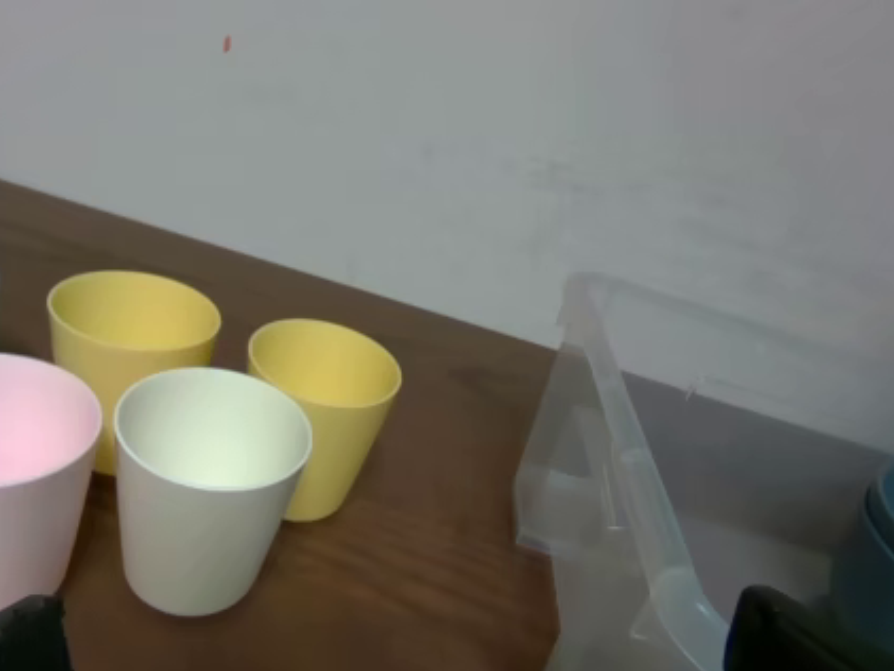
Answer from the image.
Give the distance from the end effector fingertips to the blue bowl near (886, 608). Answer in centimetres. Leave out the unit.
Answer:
34
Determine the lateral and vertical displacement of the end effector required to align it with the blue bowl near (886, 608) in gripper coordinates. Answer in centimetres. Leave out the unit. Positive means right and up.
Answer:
[24, -17]
